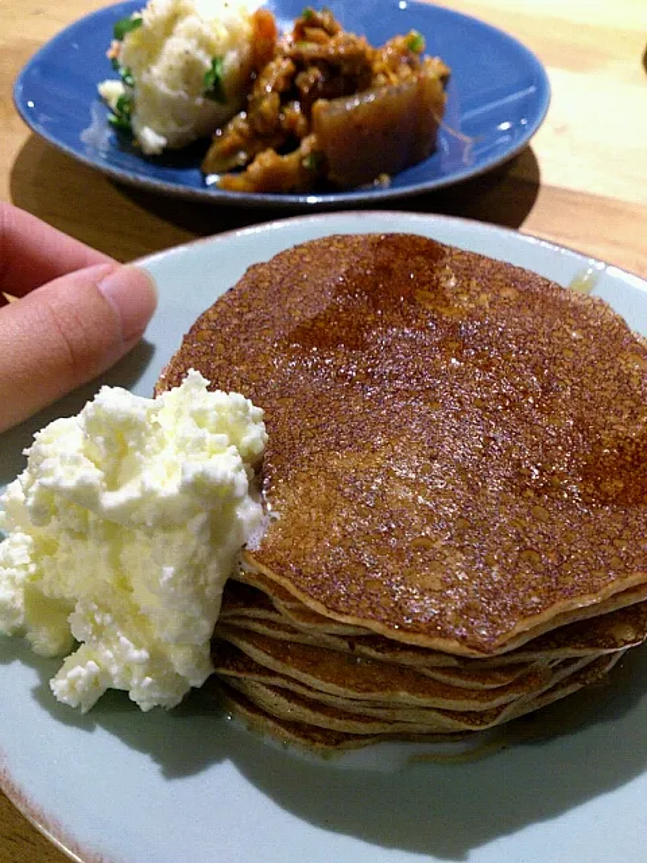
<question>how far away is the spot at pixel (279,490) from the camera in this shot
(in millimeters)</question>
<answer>Approximately 242 mm</answer>
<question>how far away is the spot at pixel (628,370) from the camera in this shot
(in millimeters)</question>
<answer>Approximately 259 mm</answer>
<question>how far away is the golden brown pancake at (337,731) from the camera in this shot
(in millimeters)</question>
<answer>Approximately 243 mm</answer>
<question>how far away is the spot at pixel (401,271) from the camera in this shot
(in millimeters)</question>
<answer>Approximately 279 mm</answer>
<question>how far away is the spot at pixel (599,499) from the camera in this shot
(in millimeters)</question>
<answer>Approximately 238 mm</answer>
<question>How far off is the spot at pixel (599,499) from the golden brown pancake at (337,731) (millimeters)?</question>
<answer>Approximately 69 mm</answer>
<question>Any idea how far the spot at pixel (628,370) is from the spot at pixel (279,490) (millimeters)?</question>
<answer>Approximately 79 mm</answer>
